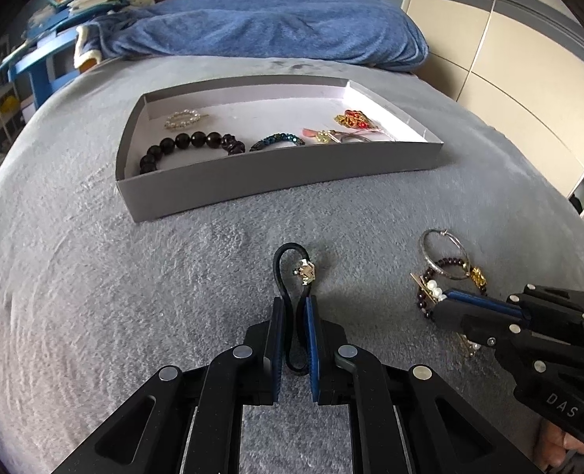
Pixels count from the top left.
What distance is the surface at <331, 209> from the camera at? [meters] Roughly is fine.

0.16 m.

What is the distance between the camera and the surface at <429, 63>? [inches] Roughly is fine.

45 in.

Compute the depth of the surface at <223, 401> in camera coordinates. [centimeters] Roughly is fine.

5 cm.

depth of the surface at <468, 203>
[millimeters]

206 mm.

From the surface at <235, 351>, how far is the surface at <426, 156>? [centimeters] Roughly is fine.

24 cm.

